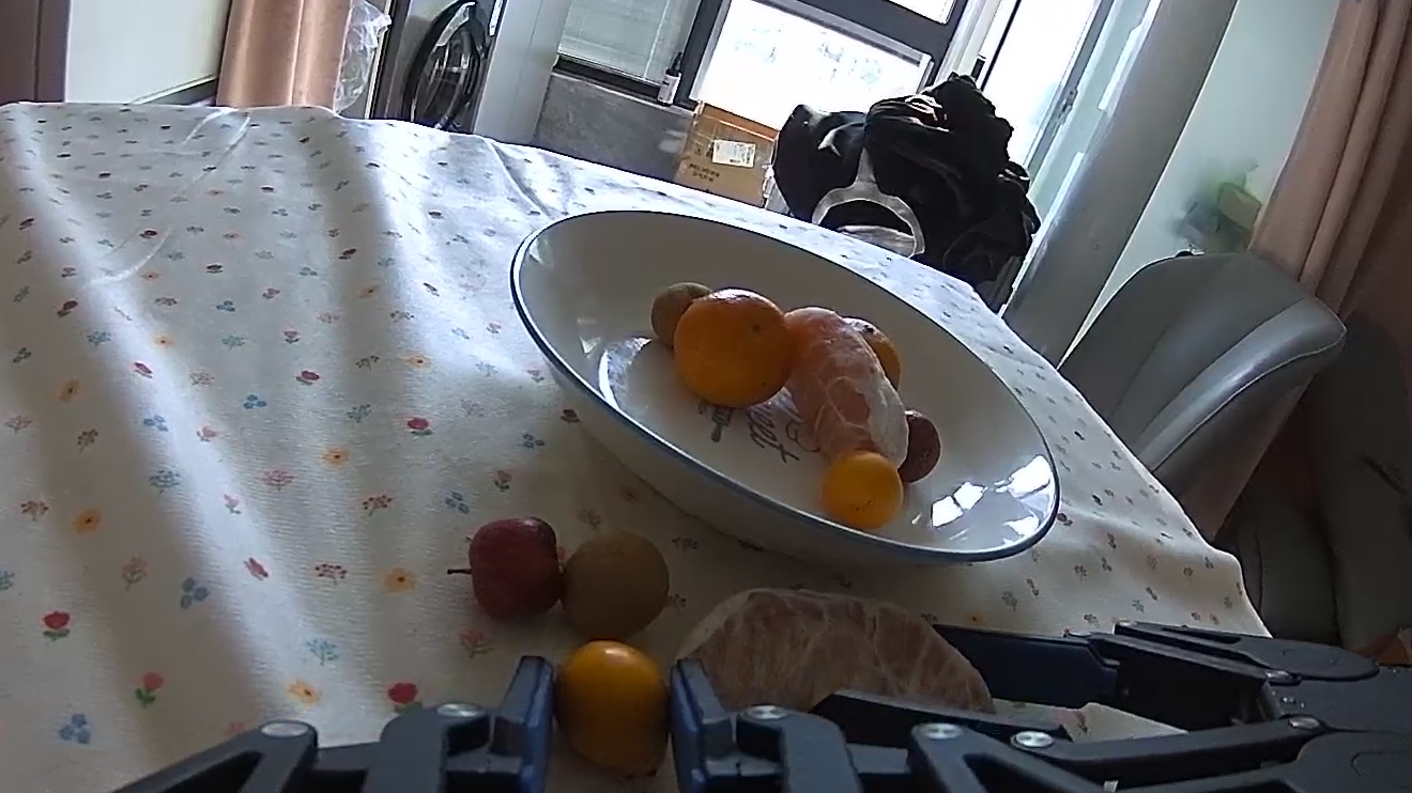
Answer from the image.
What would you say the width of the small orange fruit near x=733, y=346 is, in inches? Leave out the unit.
1.6
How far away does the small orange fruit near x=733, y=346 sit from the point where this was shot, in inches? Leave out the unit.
10.5
